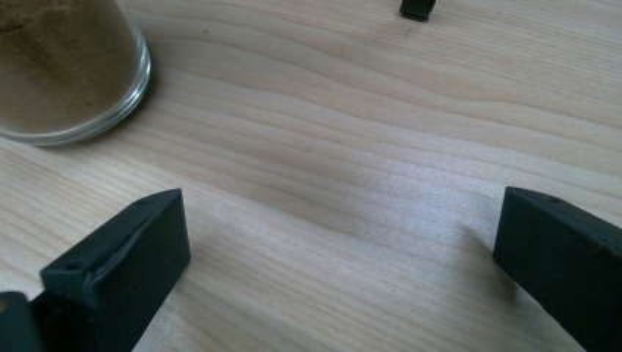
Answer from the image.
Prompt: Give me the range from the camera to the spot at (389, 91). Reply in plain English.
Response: 16.5 centimetres or so.

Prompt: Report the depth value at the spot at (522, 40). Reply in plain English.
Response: Roughly 18.5 centimetres from the viewpoint.

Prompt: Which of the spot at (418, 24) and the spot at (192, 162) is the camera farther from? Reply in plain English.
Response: I think the spot at (418, 24).

